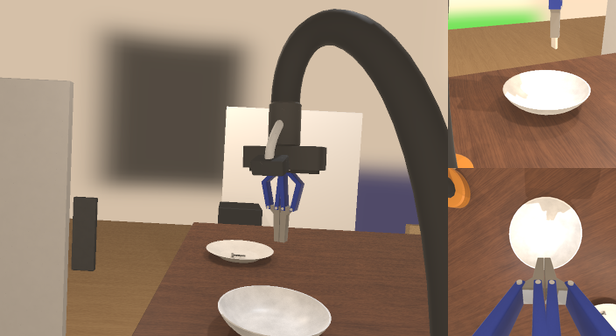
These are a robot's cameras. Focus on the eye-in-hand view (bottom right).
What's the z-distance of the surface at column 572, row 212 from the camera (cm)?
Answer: 19.7 centimetres
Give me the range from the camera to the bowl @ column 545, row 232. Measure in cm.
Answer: 25.2 centimetres
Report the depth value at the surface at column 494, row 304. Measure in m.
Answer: 0.387 metres
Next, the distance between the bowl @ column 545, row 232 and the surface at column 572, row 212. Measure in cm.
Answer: 8.4 centimetres
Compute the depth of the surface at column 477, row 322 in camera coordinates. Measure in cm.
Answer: 44.2 centimetres
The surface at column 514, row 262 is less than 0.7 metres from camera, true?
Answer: yes
